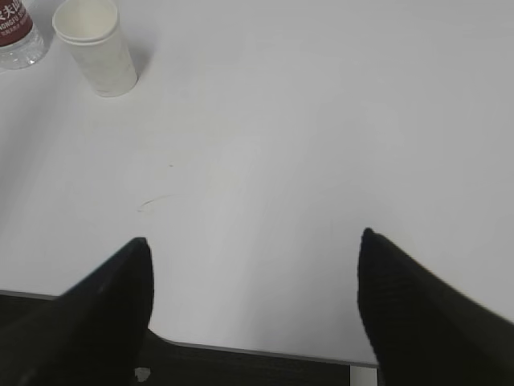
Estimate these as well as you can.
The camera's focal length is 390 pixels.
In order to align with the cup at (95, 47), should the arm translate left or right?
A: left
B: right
A

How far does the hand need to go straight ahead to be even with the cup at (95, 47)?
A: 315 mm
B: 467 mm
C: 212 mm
A

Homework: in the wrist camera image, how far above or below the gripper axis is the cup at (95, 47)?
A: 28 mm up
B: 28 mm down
A

